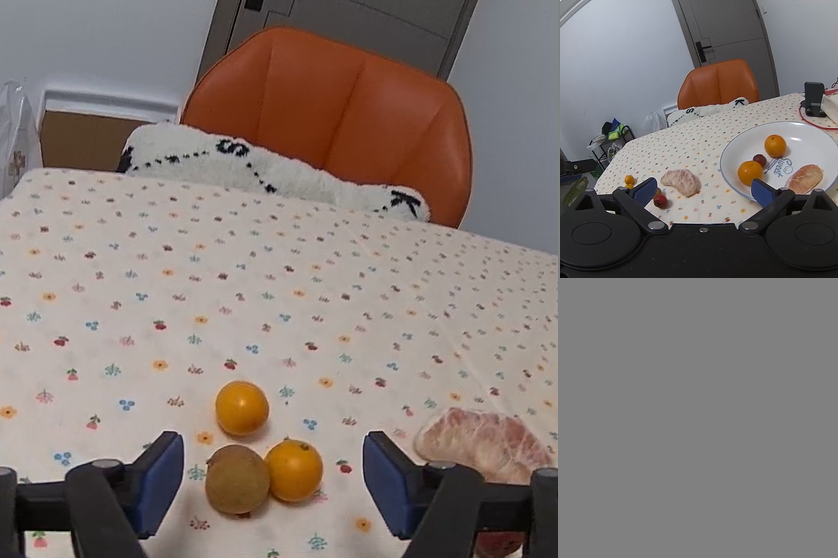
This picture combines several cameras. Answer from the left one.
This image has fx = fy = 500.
> I'd like to know the distance between the counter at (214, 293) and the kiwi at (238, 479).
Options: 6.2 inches | 2.9 inches
6.2 inches
> What would you say the width of the kiwi at (238, 479) is?
Options: 4.4 inches | 1.0 inches | 2.1 inches
1.0 inches
> Can you tell me whether the counter at (214, 293) or the kiwi at (238, 479) is closer to the camera?
Options: the counter | the kiwi
the kiwi
